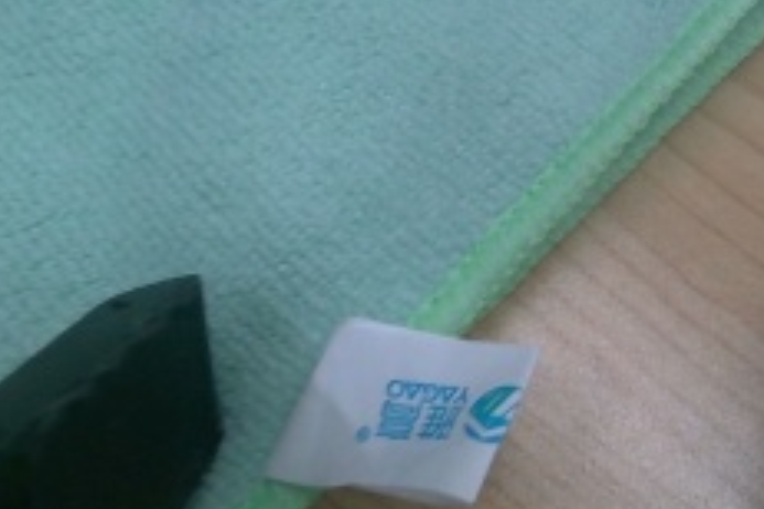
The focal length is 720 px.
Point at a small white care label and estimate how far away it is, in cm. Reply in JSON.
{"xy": [411, 398], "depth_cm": 9.9}
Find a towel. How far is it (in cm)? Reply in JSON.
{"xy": [299, 87], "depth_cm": 12.3}
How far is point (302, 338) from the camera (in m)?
0.10
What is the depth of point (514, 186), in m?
0.11
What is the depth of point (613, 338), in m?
0.10
